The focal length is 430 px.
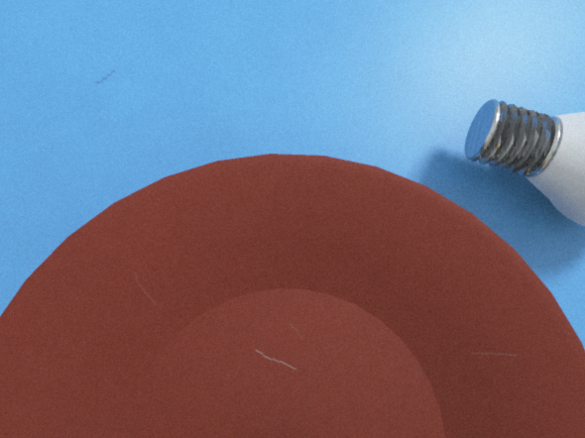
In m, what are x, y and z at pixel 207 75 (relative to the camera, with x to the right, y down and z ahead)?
(-0.026, -0.043, 0.130)

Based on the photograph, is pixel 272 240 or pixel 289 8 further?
pixel 289 8

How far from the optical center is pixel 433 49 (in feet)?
0.440

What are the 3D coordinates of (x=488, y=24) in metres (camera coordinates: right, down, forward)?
(0.062, -0.061, 0.136)

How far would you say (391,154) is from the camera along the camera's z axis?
0.423 ft

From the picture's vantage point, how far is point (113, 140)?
0.412 ft

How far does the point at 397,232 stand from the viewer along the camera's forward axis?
110 mm

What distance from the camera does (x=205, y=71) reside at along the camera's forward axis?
0.425ft

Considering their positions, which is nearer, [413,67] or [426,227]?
[426,227]

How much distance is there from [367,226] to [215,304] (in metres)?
0.046

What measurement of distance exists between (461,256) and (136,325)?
84 millimetres

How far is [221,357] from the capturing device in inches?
4.53

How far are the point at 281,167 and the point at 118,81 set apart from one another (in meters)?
0.061

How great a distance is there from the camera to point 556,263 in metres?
0.127

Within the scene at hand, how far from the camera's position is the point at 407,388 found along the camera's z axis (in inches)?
4.58

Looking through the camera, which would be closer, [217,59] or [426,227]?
[426,227]

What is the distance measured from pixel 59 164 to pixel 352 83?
0.090 meters
